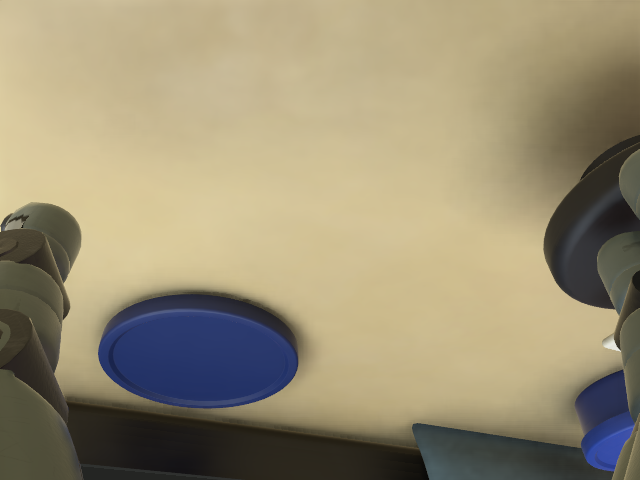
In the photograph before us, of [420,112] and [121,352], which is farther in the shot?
[121,352]

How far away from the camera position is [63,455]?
6.7 cm

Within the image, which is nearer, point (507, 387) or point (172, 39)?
point (172, 39)

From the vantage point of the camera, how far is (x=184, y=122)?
0.549ft

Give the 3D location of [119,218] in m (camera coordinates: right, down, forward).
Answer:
(-0.078, -0.008, 0.198)

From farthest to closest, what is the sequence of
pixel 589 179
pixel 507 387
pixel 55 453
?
pixel 507 387
pixel 589 179
pixel 55 453

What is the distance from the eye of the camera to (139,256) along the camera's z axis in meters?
0.214

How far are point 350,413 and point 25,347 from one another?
11.16 inches

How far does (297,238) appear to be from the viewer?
0.210 meters

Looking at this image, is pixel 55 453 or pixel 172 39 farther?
pixel 172 39

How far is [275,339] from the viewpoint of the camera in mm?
246

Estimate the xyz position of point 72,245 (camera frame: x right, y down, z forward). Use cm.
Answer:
(-6.1, 0.1, 12.5)

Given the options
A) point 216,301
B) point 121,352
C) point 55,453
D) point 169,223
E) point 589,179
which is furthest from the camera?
point 121,352

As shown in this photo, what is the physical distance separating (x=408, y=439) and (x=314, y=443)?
75mm

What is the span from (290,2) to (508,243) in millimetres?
136

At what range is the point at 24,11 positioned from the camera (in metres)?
0.139

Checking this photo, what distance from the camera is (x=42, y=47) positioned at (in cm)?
14.7

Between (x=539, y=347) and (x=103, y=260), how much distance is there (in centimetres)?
23.1

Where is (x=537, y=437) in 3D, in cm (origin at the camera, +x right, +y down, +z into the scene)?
(16.3, 14.8, 38.2)

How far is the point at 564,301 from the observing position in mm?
252

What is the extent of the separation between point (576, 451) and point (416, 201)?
0.314 metres

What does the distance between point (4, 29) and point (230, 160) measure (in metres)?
0.074

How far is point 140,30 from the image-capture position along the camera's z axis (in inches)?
5.68
